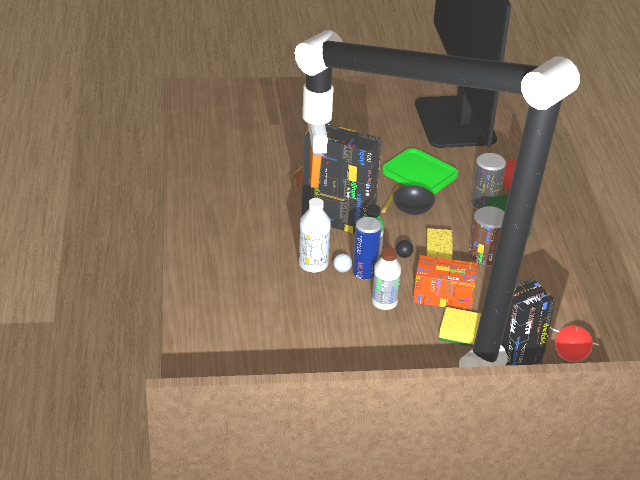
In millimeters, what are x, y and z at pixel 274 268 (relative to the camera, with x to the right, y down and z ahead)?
(-97, 61, 2700)

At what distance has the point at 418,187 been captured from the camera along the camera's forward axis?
2900 millimetres

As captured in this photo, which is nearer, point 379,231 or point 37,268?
point 379,231

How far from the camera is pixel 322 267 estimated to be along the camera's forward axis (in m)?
2.694

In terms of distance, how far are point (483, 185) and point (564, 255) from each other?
239 millimetres

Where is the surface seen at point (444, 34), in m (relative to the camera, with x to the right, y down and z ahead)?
(0.314, -0.519, 3.205)

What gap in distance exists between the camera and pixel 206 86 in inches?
128.38

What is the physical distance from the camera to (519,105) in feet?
14.942

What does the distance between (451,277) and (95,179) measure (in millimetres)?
1841

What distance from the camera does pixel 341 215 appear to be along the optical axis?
9.142 feet

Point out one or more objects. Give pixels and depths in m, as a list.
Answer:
- ball [342,263]: 2.671 m

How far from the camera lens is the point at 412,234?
2.809 metres

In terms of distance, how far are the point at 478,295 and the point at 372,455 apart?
1.982 feet

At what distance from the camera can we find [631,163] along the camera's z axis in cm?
429.2

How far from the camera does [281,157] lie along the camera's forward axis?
3024 mm

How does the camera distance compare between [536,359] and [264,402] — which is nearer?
[264,402]

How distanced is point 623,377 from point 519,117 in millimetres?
2492

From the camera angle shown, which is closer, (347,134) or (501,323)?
(501,323)
